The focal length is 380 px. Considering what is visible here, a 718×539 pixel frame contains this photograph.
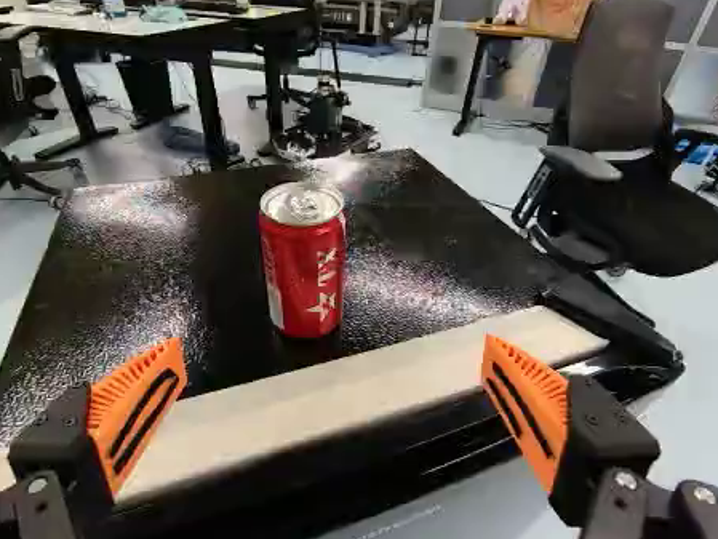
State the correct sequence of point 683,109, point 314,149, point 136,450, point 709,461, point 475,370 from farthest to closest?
point 683,109 → point 314,149 → point 709,461 → point 475,370 → point 136,450

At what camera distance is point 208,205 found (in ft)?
1.381

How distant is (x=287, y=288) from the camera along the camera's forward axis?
255mm

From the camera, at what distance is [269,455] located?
0.216m

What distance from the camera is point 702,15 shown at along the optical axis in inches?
97.29

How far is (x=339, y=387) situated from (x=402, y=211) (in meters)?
0.245

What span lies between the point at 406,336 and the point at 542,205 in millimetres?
1171

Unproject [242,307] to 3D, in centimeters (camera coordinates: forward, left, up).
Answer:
(30.3, 9.4, -3.2)

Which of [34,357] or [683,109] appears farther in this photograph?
[683,109]

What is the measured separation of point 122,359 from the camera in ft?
0.833

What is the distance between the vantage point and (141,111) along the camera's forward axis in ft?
9.603

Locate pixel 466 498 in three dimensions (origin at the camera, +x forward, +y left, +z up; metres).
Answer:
(0.276, -0.075, -0.162)

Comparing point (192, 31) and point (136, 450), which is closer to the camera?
point (136, 450)

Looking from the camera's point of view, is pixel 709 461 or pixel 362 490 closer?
pixel 362 490

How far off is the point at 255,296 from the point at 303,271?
0.293ft

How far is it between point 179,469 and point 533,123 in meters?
3.660

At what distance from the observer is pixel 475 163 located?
258.8 cm

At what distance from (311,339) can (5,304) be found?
1626 mm

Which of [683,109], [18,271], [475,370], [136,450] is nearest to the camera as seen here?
[136,450]

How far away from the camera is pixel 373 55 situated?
5.113 metres

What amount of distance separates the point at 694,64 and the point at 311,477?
3.613 meters

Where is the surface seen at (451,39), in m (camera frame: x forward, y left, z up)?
(3.041, -0.729, 1.814)

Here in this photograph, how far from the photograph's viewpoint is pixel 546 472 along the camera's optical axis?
0.436 feet
